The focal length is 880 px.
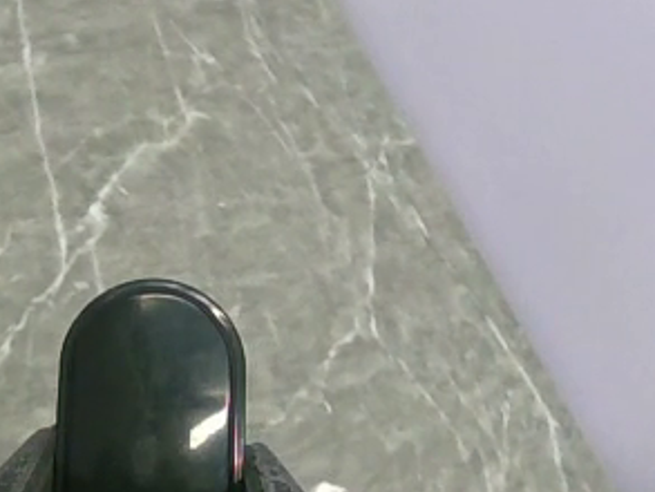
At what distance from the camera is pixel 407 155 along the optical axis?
786 mm

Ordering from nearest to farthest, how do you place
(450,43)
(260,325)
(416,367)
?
(260,325)
(416,367)
(450,43)

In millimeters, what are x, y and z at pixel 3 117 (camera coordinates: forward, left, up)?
(508, 191, 77)

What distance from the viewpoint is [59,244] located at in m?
0.483

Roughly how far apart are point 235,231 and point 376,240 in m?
0.139

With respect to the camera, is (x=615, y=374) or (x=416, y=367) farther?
(x=615, y=374)

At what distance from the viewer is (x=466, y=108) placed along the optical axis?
82.0 cm

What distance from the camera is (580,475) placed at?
693mm

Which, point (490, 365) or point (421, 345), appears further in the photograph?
point (490, 365)

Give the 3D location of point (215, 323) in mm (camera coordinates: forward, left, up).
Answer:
(129, 17, -11)

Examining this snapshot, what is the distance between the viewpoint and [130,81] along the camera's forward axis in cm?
60.1

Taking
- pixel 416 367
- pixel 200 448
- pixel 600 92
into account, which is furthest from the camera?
pixel 600 92

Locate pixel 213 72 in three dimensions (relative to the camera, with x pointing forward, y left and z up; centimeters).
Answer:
(66.8, 8.6, 12.8)

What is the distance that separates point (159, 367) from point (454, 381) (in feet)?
1.796

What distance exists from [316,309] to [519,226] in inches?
10.56

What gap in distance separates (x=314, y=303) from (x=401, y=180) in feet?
0.650

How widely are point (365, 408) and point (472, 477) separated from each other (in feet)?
0.317

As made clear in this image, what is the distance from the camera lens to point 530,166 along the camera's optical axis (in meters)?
0.785

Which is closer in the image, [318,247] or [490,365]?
[318,247]

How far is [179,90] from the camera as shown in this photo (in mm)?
630

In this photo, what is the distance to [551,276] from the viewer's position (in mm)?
778

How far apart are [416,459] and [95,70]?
33.4 cm

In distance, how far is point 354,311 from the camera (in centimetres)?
62.1
